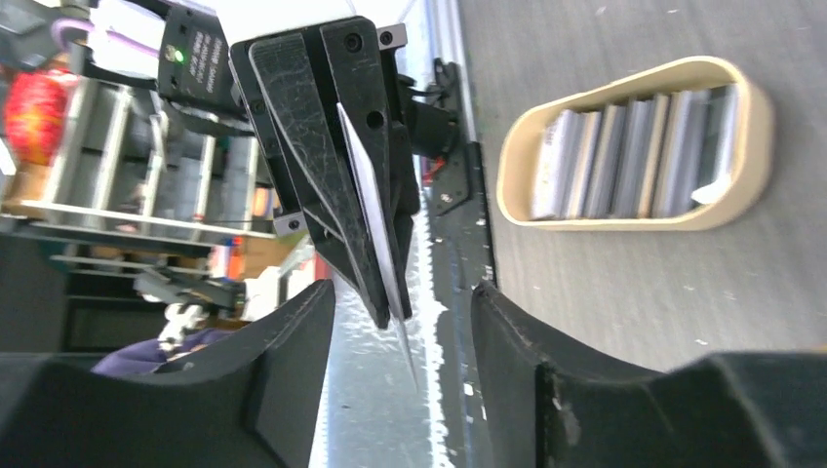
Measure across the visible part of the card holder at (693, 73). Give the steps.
Real span ~ 18.9 cm
Edges: (503, 143), (771, 143)
Span in the image = 771 - 503 = 268 px
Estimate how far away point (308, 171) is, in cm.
16.9
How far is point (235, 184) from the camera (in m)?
3.885
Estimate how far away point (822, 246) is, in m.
0.220
